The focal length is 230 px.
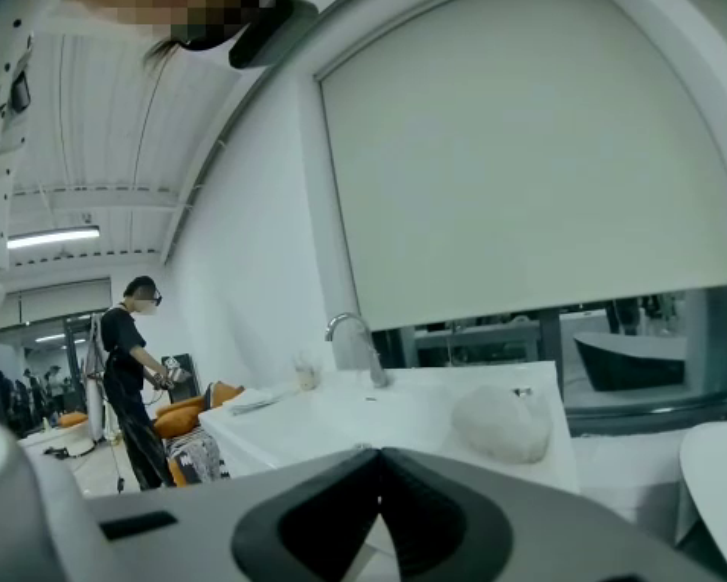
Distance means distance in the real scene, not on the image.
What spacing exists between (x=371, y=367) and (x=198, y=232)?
2.287 metres

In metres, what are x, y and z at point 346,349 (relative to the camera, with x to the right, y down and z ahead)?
(-0.076, 0.256, 0.980)

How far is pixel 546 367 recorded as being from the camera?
441 mm

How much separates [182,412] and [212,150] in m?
2.130

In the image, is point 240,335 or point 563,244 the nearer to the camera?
point 563,244

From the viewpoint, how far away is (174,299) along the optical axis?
3025 millimetres

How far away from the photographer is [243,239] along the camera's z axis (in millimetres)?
1381

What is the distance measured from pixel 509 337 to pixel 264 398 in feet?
4.148

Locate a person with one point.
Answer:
(128, 372)

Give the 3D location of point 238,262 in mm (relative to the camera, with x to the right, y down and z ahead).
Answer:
(-809, -199, 1426)

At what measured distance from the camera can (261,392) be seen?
774mm

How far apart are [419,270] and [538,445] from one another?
2.341 ft

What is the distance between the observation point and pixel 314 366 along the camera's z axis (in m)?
0.911

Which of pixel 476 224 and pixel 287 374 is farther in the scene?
pixel 287 374

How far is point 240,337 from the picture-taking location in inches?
57.93

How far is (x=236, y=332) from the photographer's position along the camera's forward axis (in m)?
1.504

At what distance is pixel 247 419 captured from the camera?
0.652 metres

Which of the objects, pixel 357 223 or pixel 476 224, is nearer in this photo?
pixel 476 224
